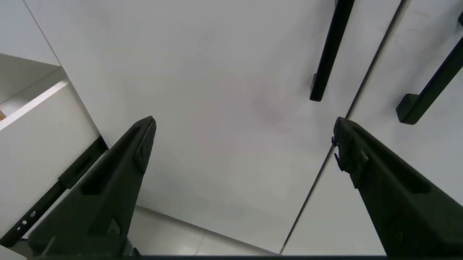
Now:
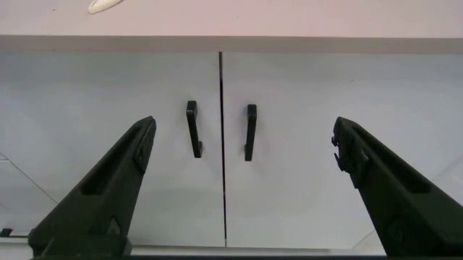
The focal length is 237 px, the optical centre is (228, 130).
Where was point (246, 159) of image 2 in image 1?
[411, 118]
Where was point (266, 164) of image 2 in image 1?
[431, 140]
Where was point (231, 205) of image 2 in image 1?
[326, 199]
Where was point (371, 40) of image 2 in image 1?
out of view
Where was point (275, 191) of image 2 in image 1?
hidden
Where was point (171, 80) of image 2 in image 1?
out of view
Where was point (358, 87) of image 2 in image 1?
out of view
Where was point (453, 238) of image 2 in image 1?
on the gripper
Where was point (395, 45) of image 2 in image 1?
out of view
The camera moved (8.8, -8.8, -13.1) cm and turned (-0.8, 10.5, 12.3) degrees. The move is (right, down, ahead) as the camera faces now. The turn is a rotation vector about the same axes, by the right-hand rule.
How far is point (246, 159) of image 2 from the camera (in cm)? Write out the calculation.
Same point in image 1: (411, 118)
Lens distortion: small
Corrected for the turn = (411, 118) rotated by (0.8, -10.5, -12.3) degrees = (344, 86)
Disparity in x = 344 - 246 = 98 px
Pixels from centre = 344 - 228 = 116 px
Depth = (focal length · move right - pixels from centre · move ahead) / disparity = (237 · 8.8 - 116 · (-13.1)) / 98 = (2085.6 - (-1519.6)) / 98 = 3605.2 / 98 = 36.8 cm
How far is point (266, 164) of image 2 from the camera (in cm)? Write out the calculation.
Same point in image 1: (431, 140)
Lens distortion: small
Corrected for the turn = (431, 140) rotated by (0.8, -10.5, -12.3) degrees = (363, 102)
Disparity in x = 363 - 266 = 97 px
Pixels from centre = 363 - 228 = 135 px
Depth = (focal length · move right - pixels from centre · move ahead) / disparity = (237 · 8.8 - 135 · (-13.1)) / 97 = (2085.6 - (-1768.5)) / 97 = 3854.1 / 97 = 39.7 cm
